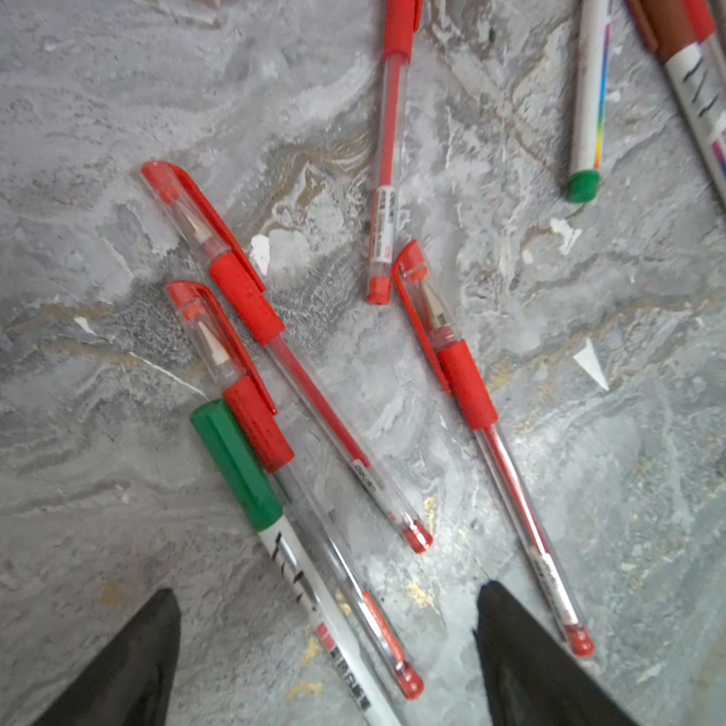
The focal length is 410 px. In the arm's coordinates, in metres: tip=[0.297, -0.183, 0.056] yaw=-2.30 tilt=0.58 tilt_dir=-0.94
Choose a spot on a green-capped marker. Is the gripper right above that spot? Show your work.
Green-capped marker: pixel (305, 584)
Where the gripper would land: (312, 544)
Gap right in the image ≈ -0.003 m
Gap up in the image ≈ -0.009 m
Image right, in the arm's axes = (cos(yaw), sin(yaw)) = (cos(-2.30), sin(-2.30)) = (-0.666, -0.746)
Image up, in the arm's axes = (-sin(yaw), cos(yaw)) = (0.746, -0.666)
Move = gap right * image right + gap up * image up = -0.003 * (-0.666, -0.746) + (-0.009) * (0.746, -0.666) = (-0.005, 0.008) m
Goal = tip + move = (0.297, -0.183) + (-0.005, 0.008) = (0.292, -0.175) m
Length of the move = sqrt((-0.005)^2 + 0.008^2) = 0.009 m
Lined up (within 0.02 m)? 0.009 < 0.02, so yes
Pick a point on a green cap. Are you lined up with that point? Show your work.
Green cap: pixel (237, 464)
Where the gripper would land: (312, 544)
Gap right in the image ≈ -0.024 m
Gap up in the image ≈ 0.027 m
Image right, in the arm's axes = (cos(yaw), sin(yaw)) = (cos(-2.30), sin(-2.30)) = (-0.666, -0.746)
Image up, in the arm's axes = (-sin(yaw), cos(yaw)) = (0.746, -0.666)
Move = gap right * image right + gap up * image up = -0.024 * (-0.666, -0.746) + 0.027 * (0.746, -0.666) = (0.036, 0.000) m
Goal = tip + move = (0.297, -0.183) + (0.036, 0.000) = (0.333, -0.183) m
Length of the move = sqrt(0.036^2 + 0.000^2) = 0.036 m
Lined up (within 0.02 m)? 0.036 >= 0.02, so no
